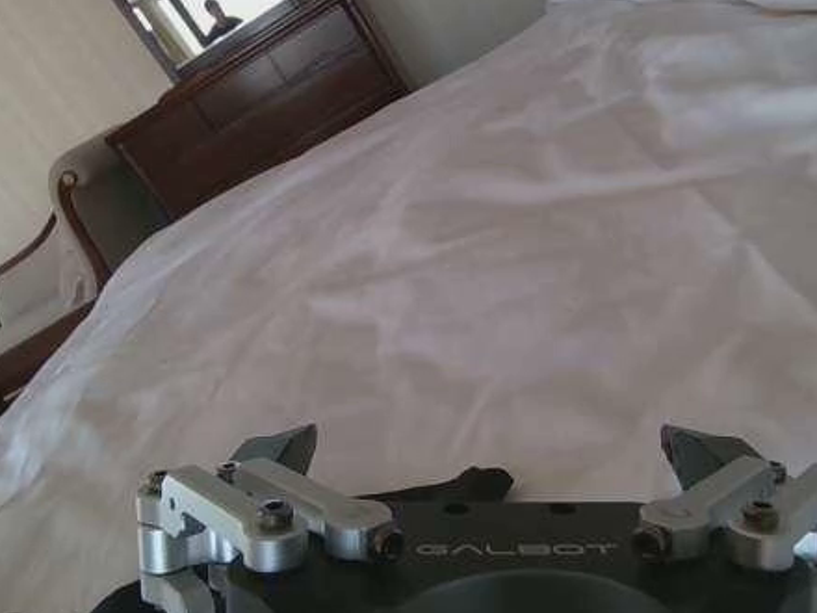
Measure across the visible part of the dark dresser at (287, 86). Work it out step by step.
Real size ≈ 114.6 cm
Endpoints: (134, 170), (377, 37)
Apparent size = √((377 − 134)² + (170 − 37)²) = 277 px
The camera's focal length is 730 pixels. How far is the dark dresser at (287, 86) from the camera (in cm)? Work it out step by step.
Distance from the camera = focal length × real size / apparent size = 730 × 114.6 / 277 = 302.0 cm
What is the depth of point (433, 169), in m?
0.786
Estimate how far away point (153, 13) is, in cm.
318.1
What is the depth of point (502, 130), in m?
0.774
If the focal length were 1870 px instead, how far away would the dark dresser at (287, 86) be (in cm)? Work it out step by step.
Distance from the camera = focal length × real size / apparent size = 1870 × 114.6 / 277 = 773.7 cm
